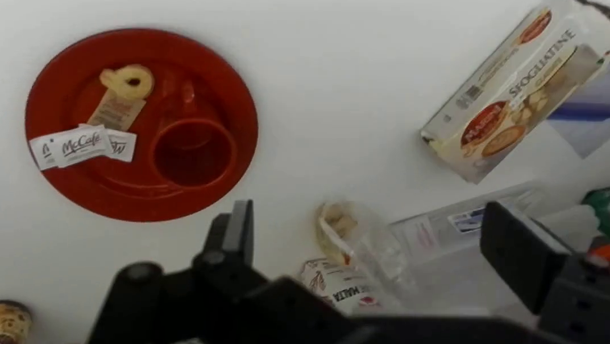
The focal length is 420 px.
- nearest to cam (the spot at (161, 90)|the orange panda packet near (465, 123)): Not found
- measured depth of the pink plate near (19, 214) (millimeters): No pink plate visible
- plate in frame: Yes
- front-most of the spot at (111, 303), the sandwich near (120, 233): Not in the image
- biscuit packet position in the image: (525, 91)
